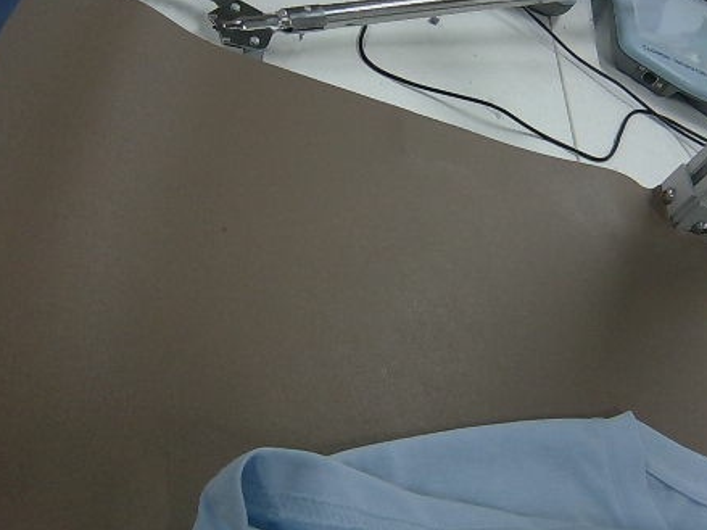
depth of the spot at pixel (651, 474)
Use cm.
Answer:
32.2 centimetres.
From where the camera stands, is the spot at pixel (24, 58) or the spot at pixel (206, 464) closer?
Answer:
The spot at pixel (206, 464).
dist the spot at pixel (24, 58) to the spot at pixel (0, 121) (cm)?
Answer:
4.0 centimetres.
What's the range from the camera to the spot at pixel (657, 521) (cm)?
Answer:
31.0 centimetres.
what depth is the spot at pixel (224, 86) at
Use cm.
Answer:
36.6 centimetres.
